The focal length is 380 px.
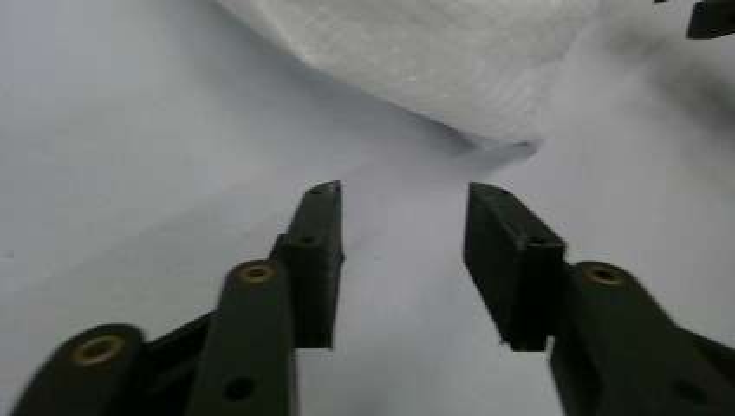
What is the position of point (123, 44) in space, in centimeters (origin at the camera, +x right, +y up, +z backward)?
(-10.0, 6.8, -15.4)

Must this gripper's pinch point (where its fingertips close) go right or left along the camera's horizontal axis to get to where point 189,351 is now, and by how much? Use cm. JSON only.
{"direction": "left", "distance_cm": 4.0}

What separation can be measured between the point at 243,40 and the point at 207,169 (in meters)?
0.07

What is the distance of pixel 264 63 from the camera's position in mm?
171

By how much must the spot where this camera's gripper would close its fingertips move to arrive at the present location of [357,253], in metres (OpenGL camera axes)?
(-0.014, -0.016, -0.039)

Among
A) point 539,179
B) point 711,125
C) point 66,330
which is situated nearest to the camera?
point 66,330

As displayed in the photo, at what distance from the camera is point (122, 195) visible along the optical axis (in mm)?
132

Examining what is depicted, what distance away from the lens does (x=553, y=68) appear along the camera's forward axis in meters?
0.23

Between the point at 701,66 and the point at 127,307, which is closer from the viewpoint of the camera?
the point at 127,307

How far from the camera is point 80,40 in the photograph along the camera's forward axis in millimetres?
149

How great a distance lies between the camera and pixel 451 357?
145 millimetres

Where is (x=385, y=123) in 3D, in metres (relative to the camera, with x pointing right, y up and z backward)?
(0.009, 0.040, -0.179)

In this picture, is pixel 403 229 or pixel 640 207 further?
pixel 640 207

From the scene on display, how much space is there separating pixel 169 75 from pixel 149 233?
0.224ft

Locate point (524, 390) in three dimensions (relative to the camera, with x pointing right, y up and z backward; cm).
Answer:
(6.3, -7.3, -15.0)

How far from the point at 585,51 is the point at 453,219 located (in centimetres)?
18.1

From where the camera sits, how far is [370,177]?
165 millimetres

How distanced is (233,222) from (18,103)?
0.09 meters

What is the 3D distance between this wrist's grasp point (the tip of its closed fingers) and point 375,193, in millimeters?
52

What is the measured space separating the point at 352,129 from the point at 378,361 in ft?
0.33

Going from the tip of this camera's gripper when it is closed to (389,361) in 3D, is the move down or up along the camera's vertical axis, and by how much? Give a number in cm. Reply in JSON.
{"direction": "down", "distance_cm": 5.4}

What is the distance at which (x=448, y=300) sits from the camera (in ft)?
0.51

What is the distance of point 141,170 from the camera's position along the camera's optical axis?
0.14 m

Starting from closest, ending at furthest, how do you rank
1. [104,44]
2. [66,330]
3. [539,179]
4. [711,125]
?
[66,330] < [104,44] < [539,179] < [711,125]

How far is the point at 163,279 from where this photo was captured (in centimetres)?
12.6

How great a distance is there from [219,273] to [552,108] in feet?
0.66

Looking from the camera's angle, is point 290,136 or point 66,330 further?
point 290,136
